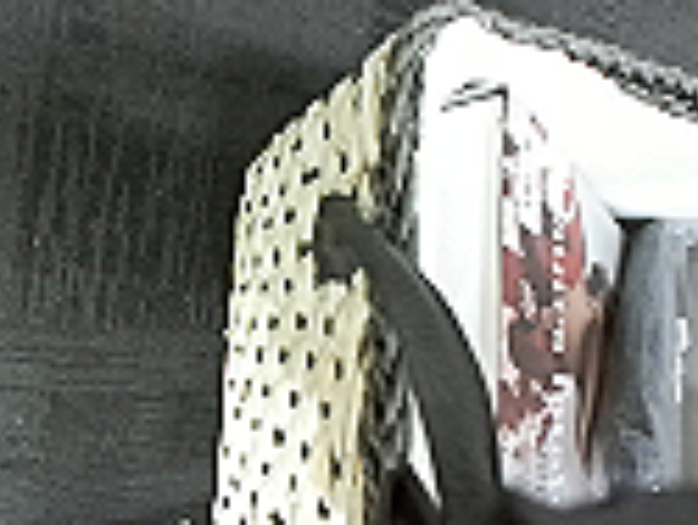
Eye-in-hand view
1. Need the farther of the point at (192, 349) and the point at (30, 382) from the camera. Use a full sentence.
Of the point at (192, 349) and the point at (30, 382), the more distant from the viewpoint is the point at (192, 349).
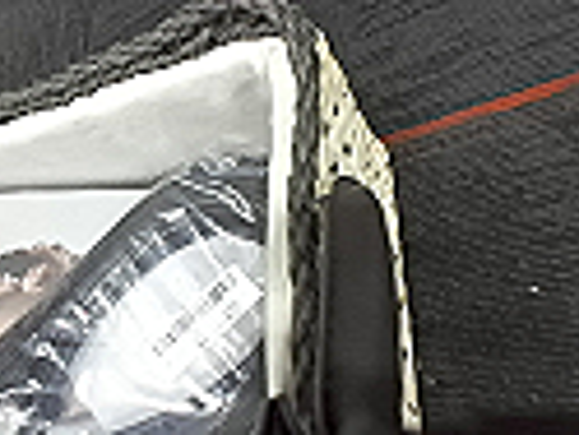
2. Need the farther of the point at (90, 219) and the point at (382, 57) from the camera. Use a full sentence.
Of the point at (90, 219) and the point at (382, 57), the more distant from the viewpoint is the point at (382, 57).
